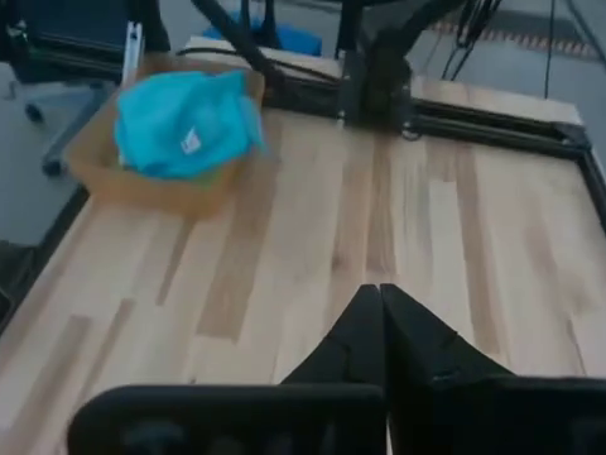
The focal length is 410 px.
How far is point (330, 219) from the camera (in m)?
0.556
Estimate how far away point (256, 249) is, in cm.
51.0
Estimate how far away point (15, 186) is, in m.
1.497
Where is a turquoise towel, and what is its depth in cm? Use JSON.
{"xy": [187, 128], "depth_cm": 47.2}
